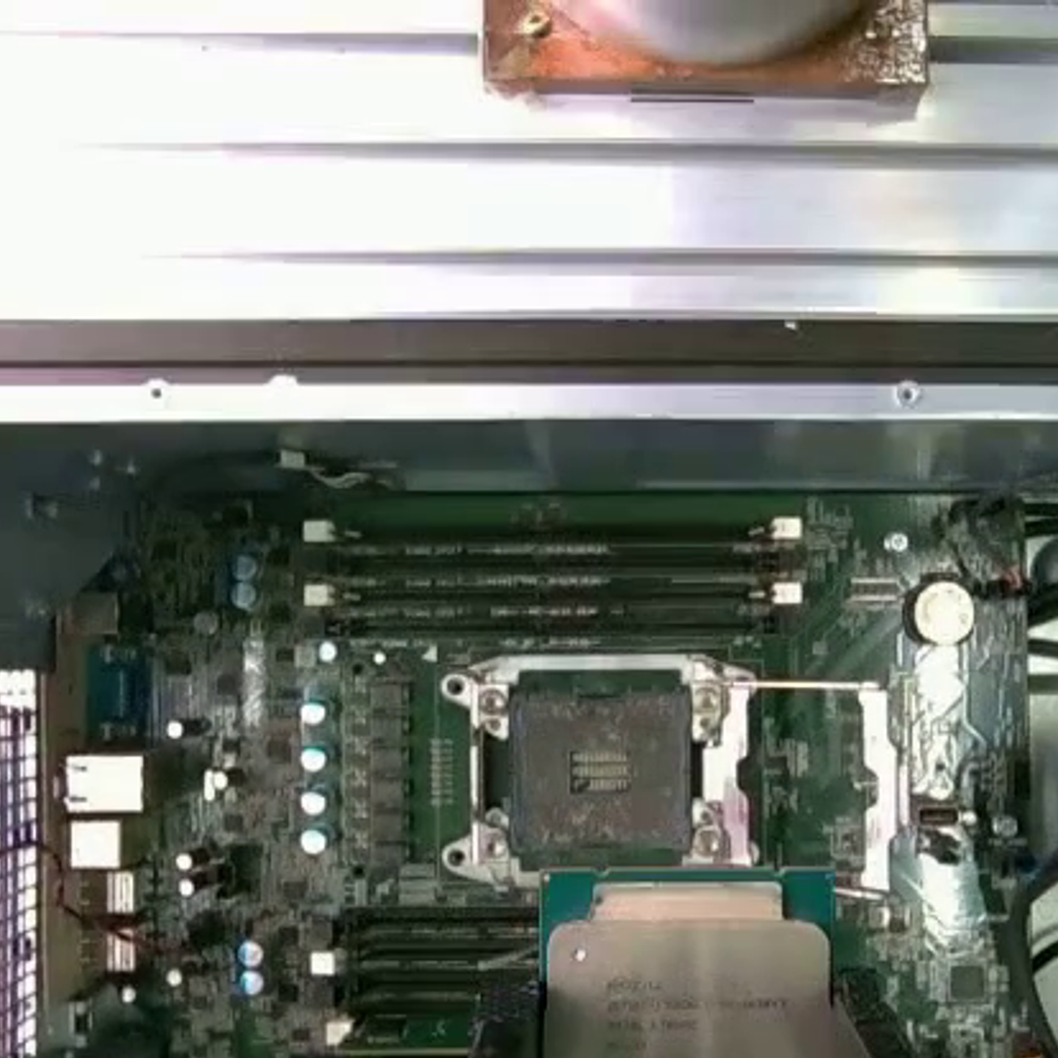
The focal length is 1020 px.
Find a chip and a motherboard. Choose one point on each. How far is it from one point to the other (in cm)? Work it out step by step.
Chip: pixel (599, 760), depth ~ 33.3 cm
Motherboard: pixel (412, 704), depth ~ 33.3 cm
Offset in the image plane ~ 6.4 cm
Depth offset = 33.3 - 33.3 = 0.0 cm
Total distance = sqrt(offset in the image plane**2 + depth offset**2) = sqrt(6.4**2 + 0.0**2) = 6.4 cm
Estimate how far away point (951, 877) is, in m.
0.338
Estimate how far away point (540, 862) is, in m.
0.331
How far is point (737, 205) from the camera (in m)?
0.187
